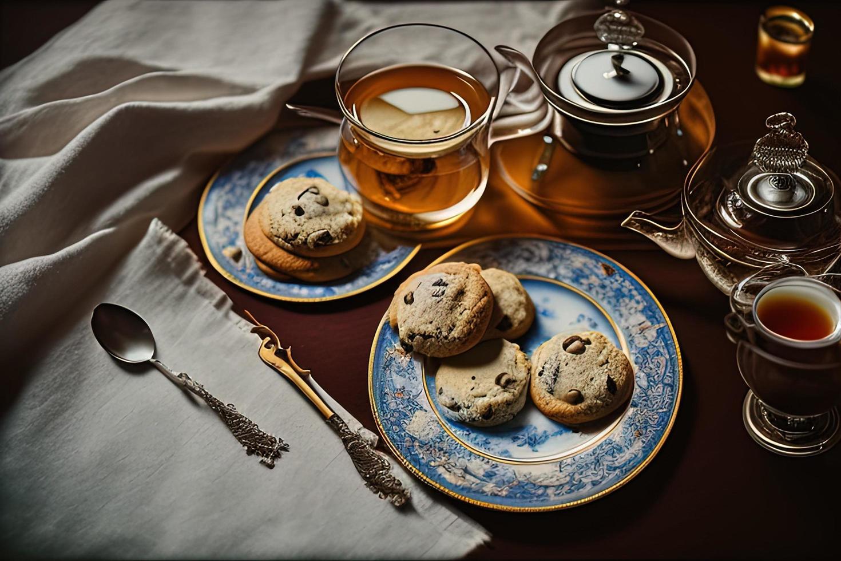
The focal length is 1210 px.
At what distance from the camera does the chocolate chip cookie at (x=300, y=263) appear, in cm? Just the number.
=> 73.2
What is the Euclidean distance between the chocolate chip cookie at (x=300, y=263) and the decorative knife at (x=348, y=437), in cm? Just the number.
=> 12.0
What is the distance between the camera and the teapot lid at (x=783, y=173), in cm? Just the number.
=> 69.1
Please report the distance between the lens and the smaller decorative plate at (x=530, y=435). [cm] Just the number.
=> 67.0
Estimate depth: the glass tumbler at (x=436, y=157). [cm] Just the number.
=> 73.4
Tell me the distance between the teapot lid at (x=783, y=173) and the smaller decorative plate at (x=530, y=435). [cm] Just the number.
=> 20.9
